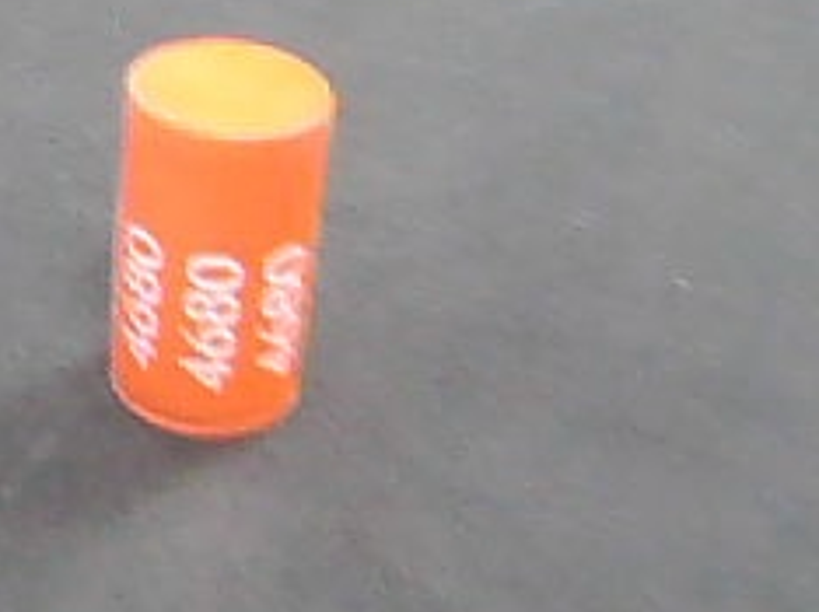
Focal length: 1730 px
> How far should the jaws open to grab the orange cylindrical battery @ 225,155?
0.042 m
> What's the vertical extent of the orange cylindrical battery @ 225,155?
0.081 m
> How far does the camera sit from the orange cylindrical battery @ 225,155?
0.341 m
